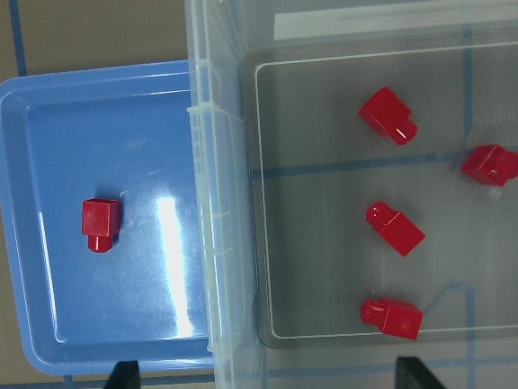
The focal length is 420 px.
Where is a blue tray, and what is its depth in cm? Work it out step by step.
Position in the image: (81, 135)
Edges: (87, 71), (110, 368)
Size in pixels = √((110 - 87)² + (368 - 71)²) = 298 px
Physical size ≈ 33.7 cm
Distance = focal length · physical size / size in pixels = 420 · 33.7 / 298 = 47.5 cm
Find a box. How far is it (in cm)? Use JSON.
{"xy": [325, 54], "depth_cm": 44.0}
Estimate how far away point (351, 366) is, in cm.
48.4
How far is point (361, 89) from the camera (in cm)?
44.2
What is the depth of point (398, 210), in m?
0.456
